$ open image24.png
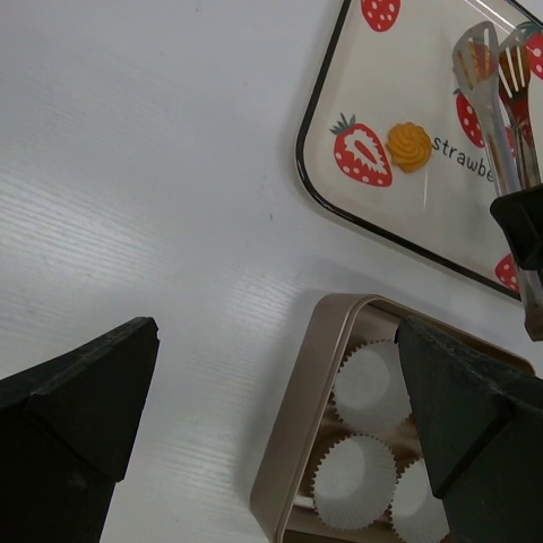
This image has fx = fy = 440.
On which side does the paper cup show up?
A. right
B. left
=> A
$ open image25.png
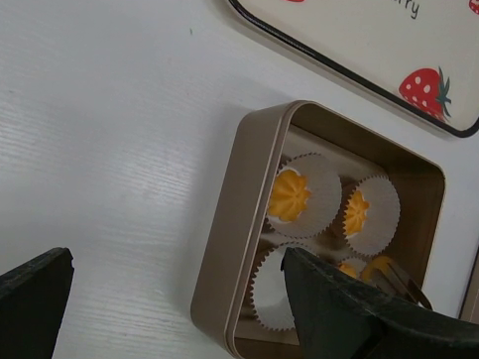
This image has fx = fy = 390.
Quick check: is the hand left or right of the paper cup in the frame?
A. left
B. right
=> A
